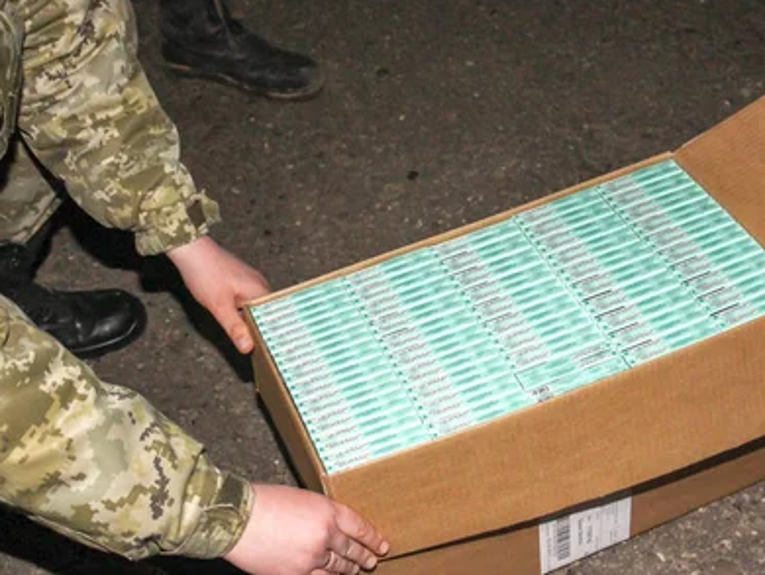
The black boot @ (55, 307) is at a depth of 7.5ft.
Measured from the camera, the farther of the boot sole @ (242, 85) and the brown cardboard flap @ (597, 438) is the boot sole.
